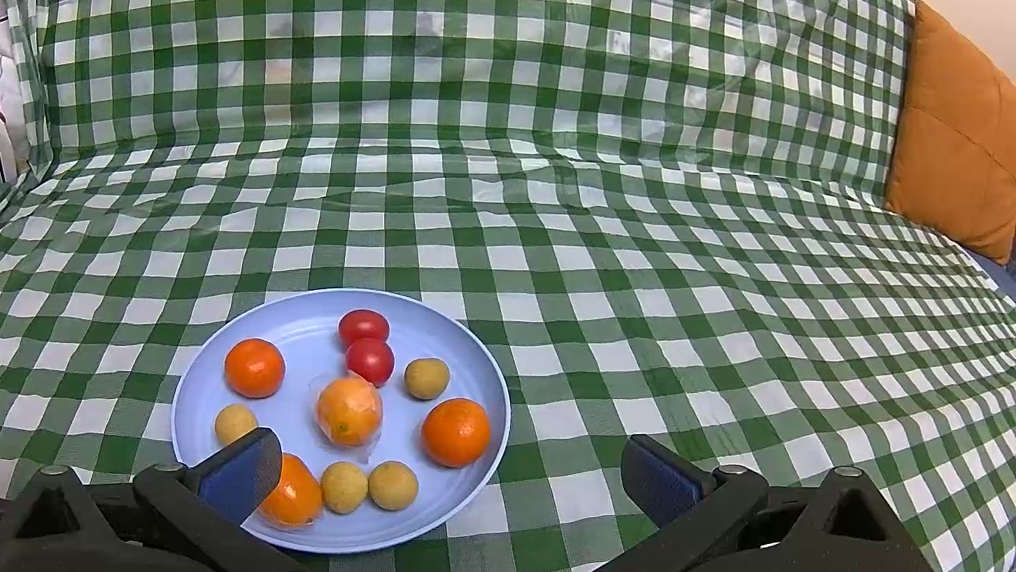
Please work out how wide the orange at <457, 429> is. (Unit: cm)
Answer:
3.9 cm
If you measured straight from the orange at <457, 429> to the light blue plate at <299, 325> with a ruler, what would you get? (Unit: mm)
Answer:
150 mm
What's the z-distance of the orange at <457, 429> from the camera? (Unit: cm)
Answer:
27.7 cm
